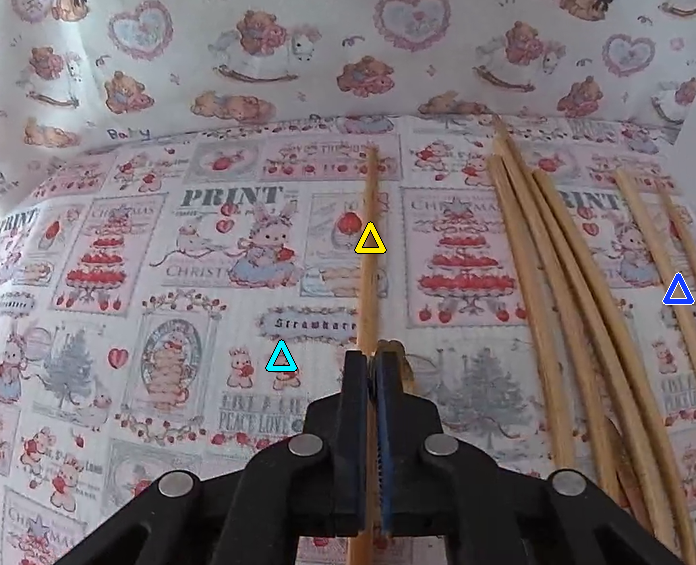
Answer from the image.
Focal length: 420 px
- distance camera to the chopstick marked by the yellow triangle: 180 millimetres
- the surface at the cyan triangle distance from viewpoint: 155 millimetres
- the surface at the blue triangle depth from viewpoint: 149 millimetres
